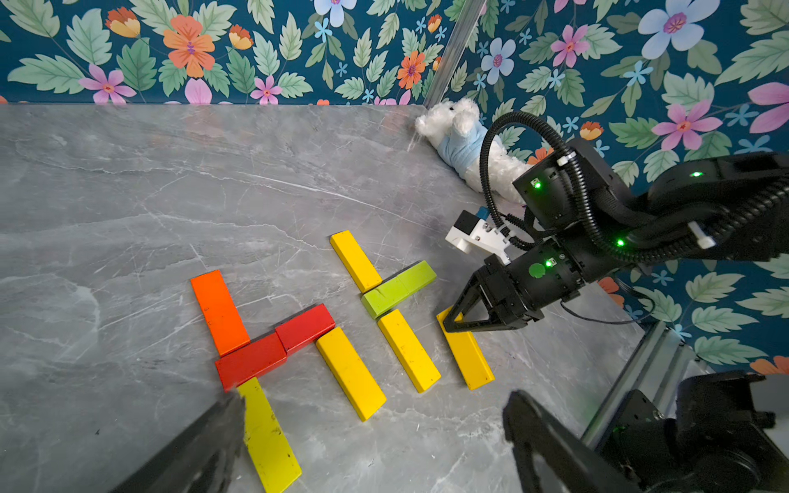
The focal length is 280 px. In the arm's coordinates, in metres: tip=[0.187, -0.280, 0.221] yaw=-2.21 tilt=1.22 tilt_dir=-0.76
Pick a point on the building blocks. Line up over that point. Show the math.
Building blocks: pixel (349, 370)
Going straight down, the gripper lands at: (305, 470)
Gap right in the picture ≈ 0.030 m
Gap up in the picture ≈ 0.079 m
Picture right, in the arm's axes = (cos(yaw), sin(yaw)) = (cos(-2.21), sin(-2.21)) = (-0.597, -0.803)
Picture up, in the arm's axes = (-sin(yaw), cos(yaw)) = (0.803, -0.597)
Move = gap right * picture right + gap up * picture up = 0.030 * (-0.597, -0.803) + 0.079 * (0.803, -0.597) = (0.046, -0.071) m
Goal = tip + move = (0.187, -0.280) + (0.046, -0.071) = (0.233, -0.351) m
Length of the move = sqrt(0.046^2 + (-0.071)^2) = 0.085 m
Lined up before moving (within 0.02 m)? 0.085 >= 0.02, so no
